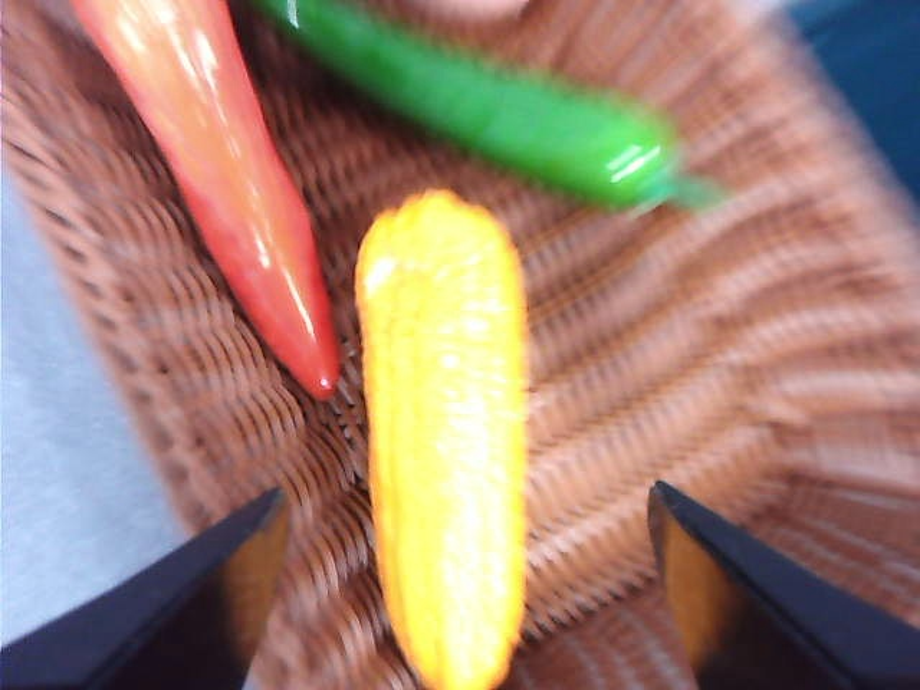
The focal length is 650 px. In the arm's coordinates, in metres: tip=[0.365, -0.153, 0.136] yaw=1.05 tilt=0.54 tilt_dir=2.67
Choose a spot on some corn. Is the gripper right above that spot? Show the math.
Corn: pixel (442, 433)
Going straight down, the gripper lands at: (482, 491)
Offset right in the image ≈ -0.010 m
Offset up in the image ≈ 0.015 m
Image right, in the arm's axes = (cos(yaw), sin(yaw)) = (cos(1.05), sin(1.05)) = (0.498, 0.867)
Image up, in the arm's axes = (-sin(yaw), cos(yaw)) = (-0.867, 0.498)
Move = offset right * image right + offset up * image up = -0.010 * (0.498, 0.867) + 0.015 * (-0.867, 0.498) = (-0.018, -0.001) m
Target = tip + move = (0.365, -0.153) + (-0.018, -0.001) = (0.347, -0.154) m
Distance to move = sqrt((-0.018)^2 + (-0.001)^2) = 0.018 m
Lined up (within 0.02 m)? 0.018 < 0.02, so yes
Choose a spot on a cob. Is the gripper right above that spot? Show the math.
Cob: pixel (460, 575)
Going straight down, the gripper lands at: (482, 491)
Offset right in the image ≈ -0.005 m
Offset up in the image ≈ -0.021 m
Image right, in the arm's axes = (cos(yaw), sin(yaw)) = (cos(1.05), sin(1.05)) = (0.498, 0.867)
Image up, in the arm's axes = (-sin(yaw), cos(yaw)) = (-0.867, 0.498)
Move = offset right * image right + offset up * image up = -0.005 * (0.498, 0.867) + (-0.021) * (-0.867, 0.498) = (0.016, -0.015) m
Target = tip + move = (0.365, -0.153) + (0.016, -0.015) = (0.381, -0.168) m
Distance to move = sqrt(0.016^2 + (-0.015)^2) = 0.022 m
Lined up (within 0.02 m)? 0.022 >= 0.02, so no
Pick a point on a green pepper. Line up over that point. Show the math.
Green pepper: pixel (505, 114)
Going straight down, the gripper lands at: (482, 491)
Offset right in the image ≈ 0.009 m
Offset up in the image ≈ 0.117 m
Image right, in the arm's axes = (cos(yaw), sin(yaw)) = (cos(1.05), sin(1.05)) = (0.498, 0.867)
Image up, in the arm's axes = (-sin(yaw), cos(yaw)) = (-0.867, 0.498)
Move = offset right * image right + offset up * image up = 0.009 * (0.498, 0.867) + 0.117 * (-0.867, 0.498) = (-0.097, 0.066) m
Target = tip + move = (0.365, -0.153) + (-0.097, 0.066) = (0.268, -0.087) m
Distance to move = sqrt((-0.097)^2 + 0.066^2) = 0.117 m
Lined up already (within 0.02 m)? 0.117 >= 0.02, so no
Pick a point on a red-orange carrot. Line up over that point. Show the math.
Red-orange carrot: pixel (216, 174)
Going straight down, the gripper lands at: (482, 491)
Offset right in the image ≈ -0.076 m
Offset up in the image ≈ 0.092 m
Image right, in the arm's axes = (cos(yaw), sin(yaw)) = (cos(1.05), sin(1.05)) = (0.498, 0.867)
Image up, in the arm's axes = (-sin(yaw), cos(yaw)) = (-0.867, 0.498)
Move = offset right * image right + offset up * image up = -0.076 * (0.498, 0.867) + 0.092 * (-0.867, 0.498) = (-0.118, -0.020) m
Target = tip + move = (0.365, -0.153) + (-0.118, -0.020) = (0.247, -0.173) m
Distance to move = sqrt((-0.118)^2 + (-0.020)^2) = 0.120 m
Lined up already (within 0.02 m)? 0.120 >= 0.02, so no
